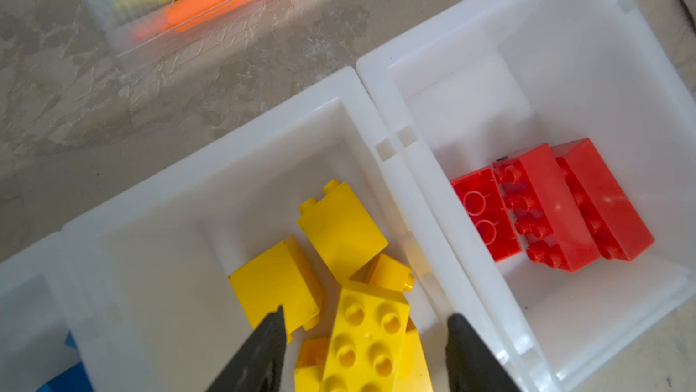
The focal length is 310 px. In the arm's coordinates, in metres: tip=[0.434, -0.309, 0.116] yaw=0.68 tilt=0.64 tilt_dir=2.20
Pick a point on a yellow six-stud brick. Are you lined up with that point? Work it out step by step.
Yellow six-stud brick: at (365, 358)
Spot straight below the gripper: (361, 296)
Error right in the picture ≈ 0.001 m
Error up in the picture ≈ -0.024 m
Picture right, in the arm's axes = (cos(yaw), sin(yaw)) = (cos(0.68), sin(0.68)) = (0.778, 0.629)
Picture up, in the arm's axes = (-sin(yaw), cos(yaw)) = (-0.629, 0.778)
Move = error right * picture right + error up * picture up = 0.001 * (0.778, 0.629) + (-0.024) * (-0.629, 0.778) = (0.016, -0.018) m
Target = tip + move = (0.434, -0.309) + (0.016, -0.018) = (0.450, -0.327) m
Distance to move = sqrt(0.016^2 + (-0.018)^2) = 0.024 m
Lined up (within 0.02 m)? 0.024 >= 0.02, so no
